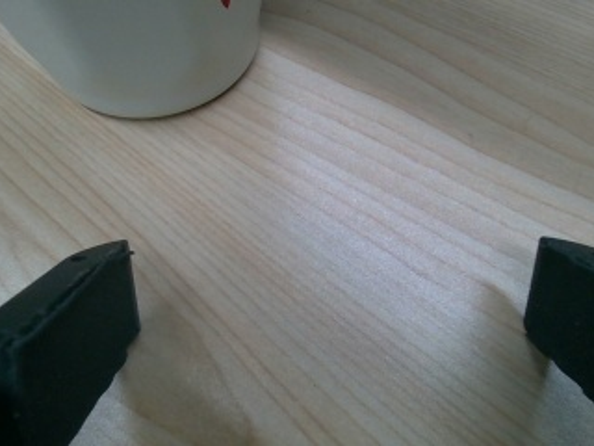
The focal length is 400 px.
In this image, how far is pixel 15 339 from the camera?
0.165 ft

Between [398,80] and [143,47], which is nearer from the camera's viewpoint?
[143,47]

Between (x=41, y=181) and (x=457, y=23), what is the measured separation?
14.7 cm

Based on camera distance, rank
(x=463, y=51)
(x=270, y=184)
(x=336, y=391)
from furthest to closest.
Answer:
(x=463, y=51), (x=270, y=184), (x=336, y=391)

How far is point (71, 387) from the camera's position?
0.197 ft

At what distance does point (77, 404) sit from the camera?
0.203 feet

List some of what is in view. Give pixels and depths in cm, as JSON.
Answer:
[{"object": "lidded cup", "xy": [134, 56], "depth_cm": 10.0}]

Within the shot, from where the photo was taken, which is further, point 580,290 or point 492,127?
point 492,127

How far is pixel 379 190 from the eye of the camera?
0.11 metres

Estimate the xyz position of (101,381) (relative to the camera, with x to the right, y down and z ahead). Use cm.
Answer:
(-3.3, 2.7, 6.8)

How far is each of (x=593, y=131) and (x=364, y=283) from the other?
89 millimetres

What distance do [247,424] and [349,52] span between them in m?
0.12

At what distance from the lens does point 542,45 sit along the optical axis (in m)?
0.14

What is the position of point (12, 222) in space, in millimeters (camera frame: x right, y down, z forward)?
(-77, 0, 108)

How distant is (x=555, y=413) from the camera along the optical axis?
0.286 feet

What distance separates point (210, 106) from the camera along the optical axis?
0.13m

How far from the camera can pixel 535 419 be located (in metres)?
0.09

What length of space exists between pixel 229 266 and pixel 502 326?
6.8cm
